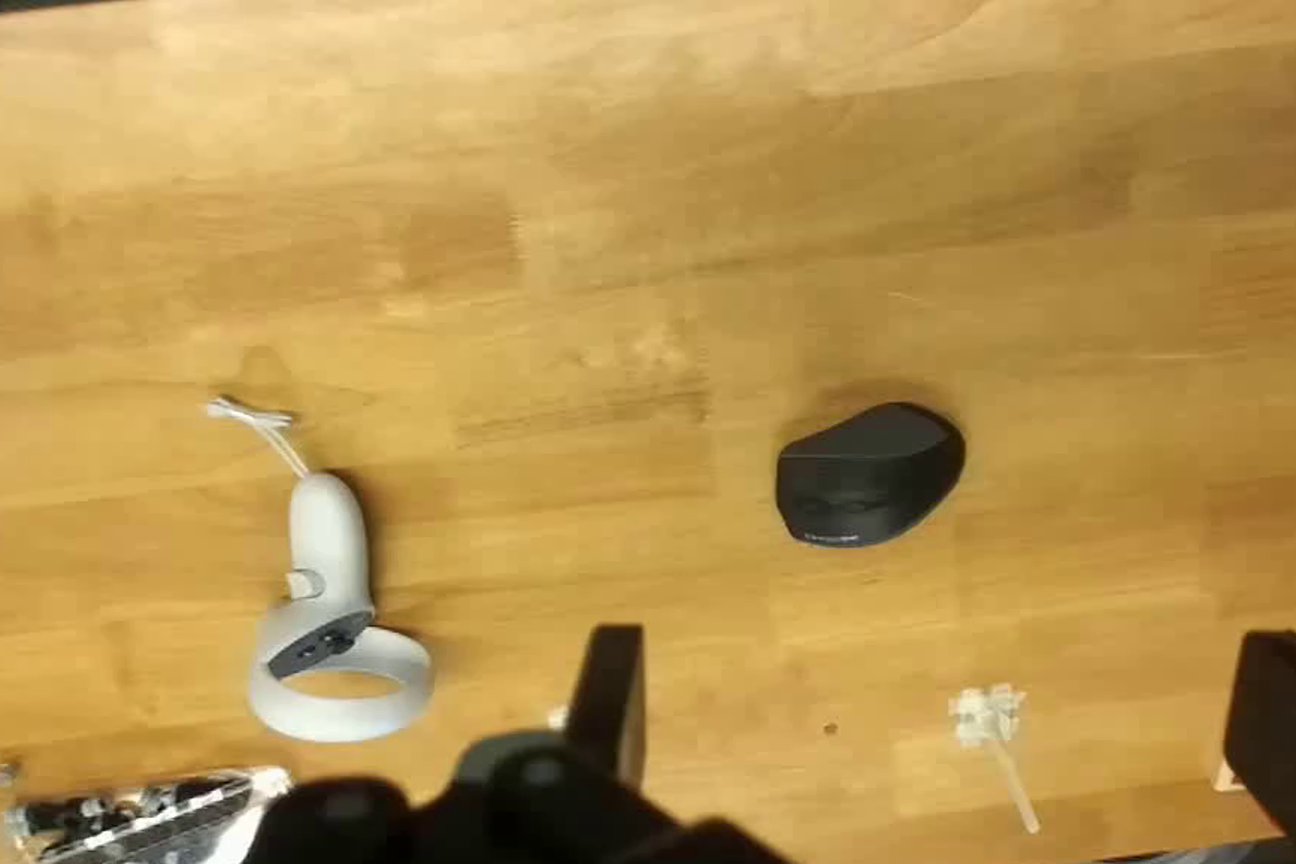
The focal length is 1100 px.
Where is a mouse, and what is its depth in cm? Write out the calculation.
Location: (863, 475)
Edges: (781, 517), (961, 438)
Apparent size = √((961 − 781)² + (517 − 438)²) = 197 px
Real size ≈ 10.4 cm
Distance from the camera = focal length × real size ÷ apparent size = 1100 × 10.4 ÷ 197 = 58.1 cm
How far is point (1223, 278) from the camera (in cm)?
55.8
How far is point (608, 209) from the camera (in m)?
0.520
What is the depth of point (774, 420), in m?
0.584
